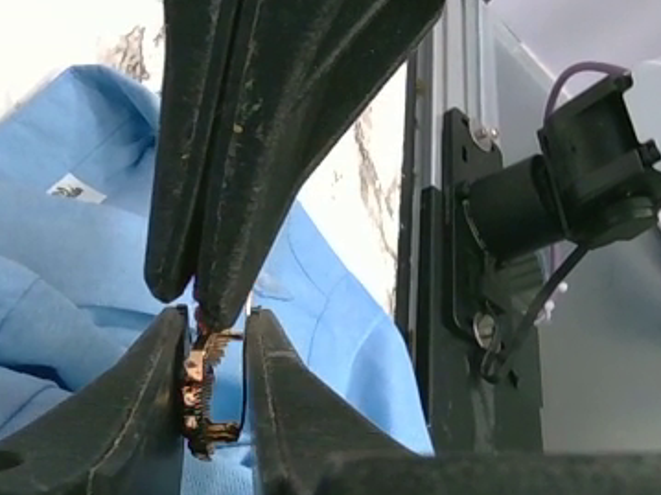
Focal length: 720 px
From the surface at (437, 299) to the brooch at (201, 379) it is 36.9 centimeters.
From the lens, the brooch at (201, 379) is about 11.8 centimeters away.
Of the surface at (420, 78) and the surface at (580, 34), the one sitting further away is the surface at (580, 34).
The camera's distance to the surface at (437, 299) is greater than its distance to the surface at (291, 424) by 38.9 centimeters.
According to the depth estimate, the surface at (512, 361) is 50.1 centimeters from the camera.
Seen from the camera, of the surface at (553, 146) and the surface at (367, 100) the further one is the surface at (553, 146).
